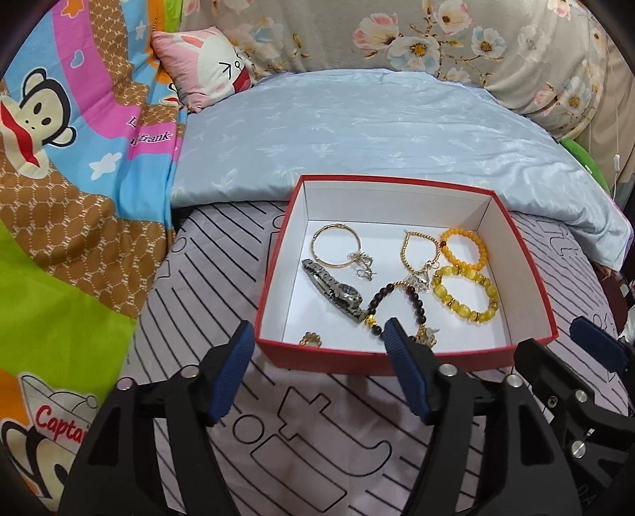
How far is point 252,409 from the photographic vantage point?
162mm

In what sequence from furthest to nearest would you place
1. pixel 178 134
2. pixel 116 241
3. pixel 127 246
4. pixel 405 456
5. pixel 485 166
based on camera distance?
pixel 178 134 → pixel 485 166 → pixel 127 246 → pixel 116 241 → pixel 405 456

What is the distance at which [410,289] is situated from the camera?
0.719 ft

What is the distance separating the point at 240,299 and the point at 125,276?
212 mm

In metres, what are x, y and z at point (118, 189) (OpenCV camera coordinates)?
(-0.310, -0.106, 0.274)

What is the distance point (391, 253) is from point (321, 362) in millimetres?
150

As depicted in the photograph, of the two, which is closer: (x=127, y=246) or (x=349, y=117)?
(x=127, y=246)

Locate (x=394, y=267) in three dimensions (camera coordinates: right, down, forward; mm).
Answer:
(80, 10, 244)

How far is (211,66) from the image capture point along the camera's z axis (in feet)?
1.791

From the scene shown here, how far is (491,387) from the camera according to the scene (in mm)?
62

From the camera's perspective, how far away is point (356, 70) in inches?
29.71

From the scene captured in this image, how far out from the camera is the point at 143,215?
28.8 cm

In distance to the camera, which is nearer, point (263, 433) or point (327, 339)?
point (263, 433)

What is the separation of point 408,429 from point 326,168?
305 millimetres

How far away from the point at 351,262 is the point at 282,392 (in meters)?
0.143

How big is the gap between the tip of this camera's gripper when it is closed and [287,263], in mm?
92

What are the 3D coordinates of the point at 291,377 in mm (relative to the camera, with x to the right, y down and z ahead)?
(-21, 97, 180)

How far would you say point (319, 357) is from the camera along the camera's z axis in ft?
0.465

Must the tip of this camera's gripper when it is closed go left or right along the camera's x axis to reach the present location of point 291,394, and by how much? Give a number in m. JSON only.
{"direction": "left", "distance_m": 0.020}

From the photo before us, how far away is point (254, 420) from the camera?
0.513ft

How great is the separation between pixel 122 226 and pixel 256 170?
0.225 meters

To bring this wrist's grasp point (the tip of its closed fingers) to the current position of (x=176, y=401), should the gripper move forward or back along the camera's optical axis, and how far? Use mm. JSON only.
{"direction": "back", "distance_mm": 76}

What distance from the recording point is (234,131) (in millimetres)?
423

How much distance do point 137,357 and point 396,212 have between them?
1.075 ft

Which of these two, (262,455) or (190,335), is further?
(190,335)

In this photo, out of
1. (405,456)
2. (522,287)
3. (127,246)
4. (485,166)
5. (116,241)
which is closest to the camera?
(405,456)

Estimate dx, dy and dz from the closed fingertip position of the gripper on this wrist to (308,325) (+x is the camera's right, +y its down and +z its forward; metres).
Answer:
(-0.008, 0.025, 0.080)
